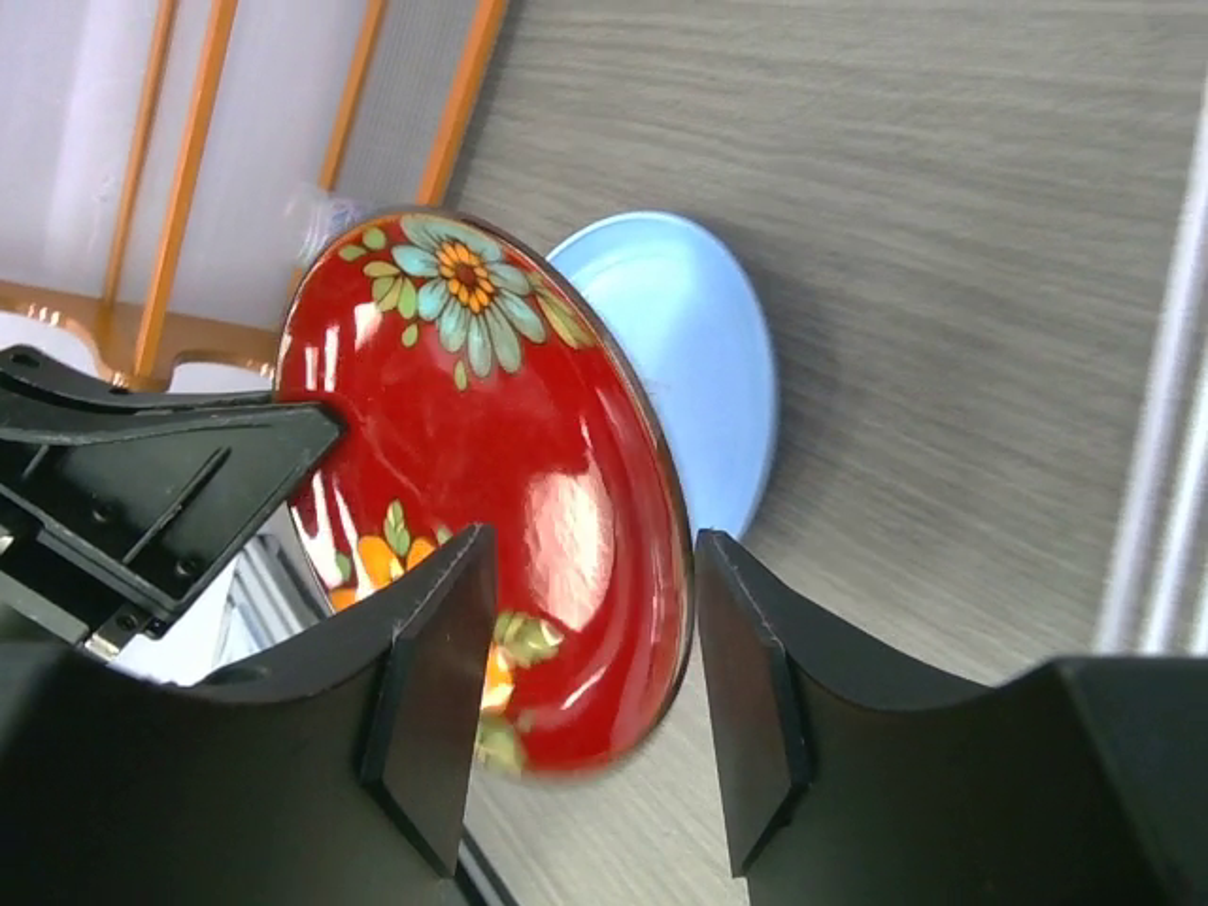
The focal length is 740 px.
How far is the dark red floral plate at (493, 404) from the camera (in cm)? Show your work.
True span ~ 14.8 cm
Opposite edges: (354, 231), (618, 757)
Span in the image = sqrt((618 - 354)**2 + (757 - 231)**2) = 589 px
Depth = focal length * true span / span in the image = 740 * 14.8 / 589 = 18.6 cm
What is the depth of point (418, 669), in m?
0.09
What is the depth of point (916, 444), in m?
0.28
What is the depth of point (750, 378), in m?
0.32
